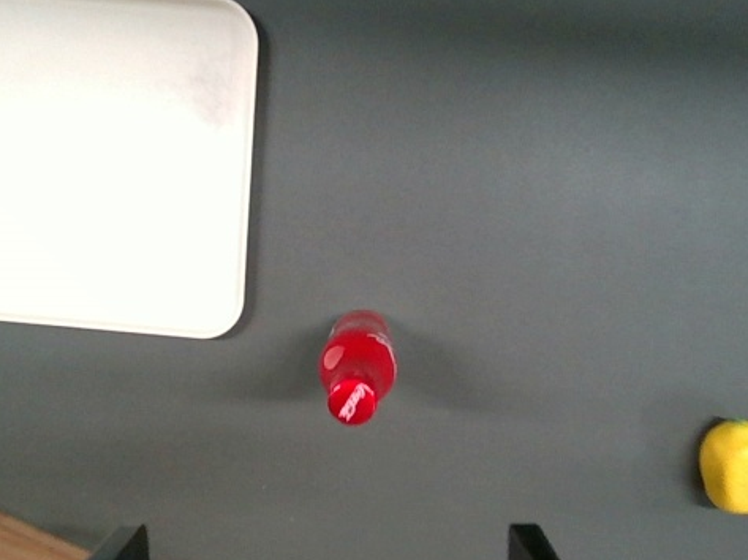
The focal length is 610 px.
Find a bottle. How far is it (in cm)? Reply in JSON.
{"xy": [358, 369], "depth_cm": 35.3}
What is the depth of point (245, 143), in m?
0.49
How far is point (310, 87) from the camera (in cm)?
48.0
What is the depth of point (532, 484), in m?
0.53
